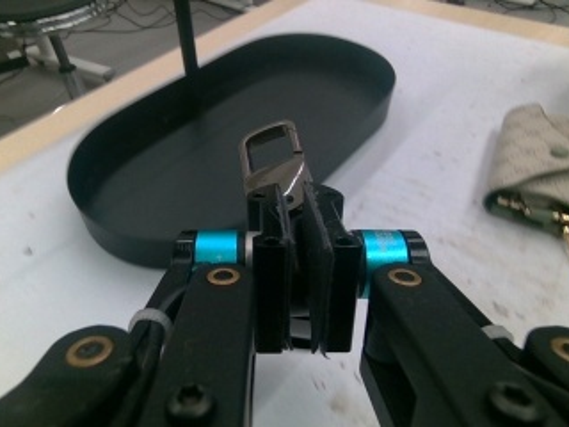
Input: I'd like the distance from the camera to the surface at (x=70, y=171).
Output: 0.242 m.
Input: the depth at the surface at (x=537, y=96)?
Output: 0.375 m.
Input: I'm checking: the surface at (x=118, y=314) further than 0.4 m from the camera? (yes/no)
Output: No.
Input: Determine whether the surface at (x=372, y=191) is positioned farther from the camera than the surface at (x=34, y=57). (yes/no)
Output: No.
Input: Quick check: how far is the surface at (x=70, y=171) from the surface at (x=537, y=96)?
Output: 0.407 m.
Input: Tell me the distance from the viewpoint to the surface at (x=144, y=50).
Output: 1.856 m.
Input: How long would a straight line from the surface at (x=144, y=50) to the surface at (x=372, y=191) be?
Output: 1.916 m.
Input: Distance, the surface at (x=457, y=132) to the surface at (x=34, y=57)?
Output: 2.011 m.
